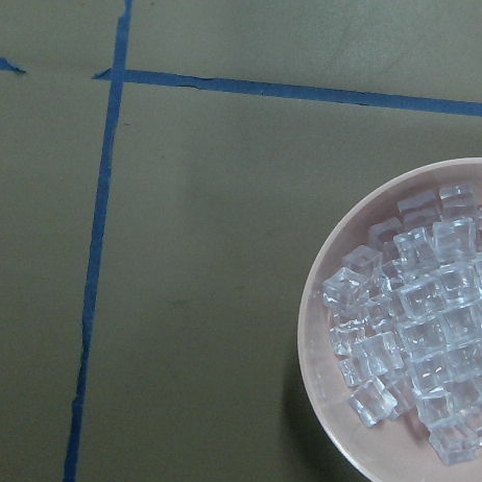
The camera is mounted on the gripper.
Q: Panning which way, left or right, would bring the ice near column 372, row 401 through the centre of the view before it exits?
A: right
Q: If you kept only the pixel columns with index below width / 2, would the ice still be visible?
A: no
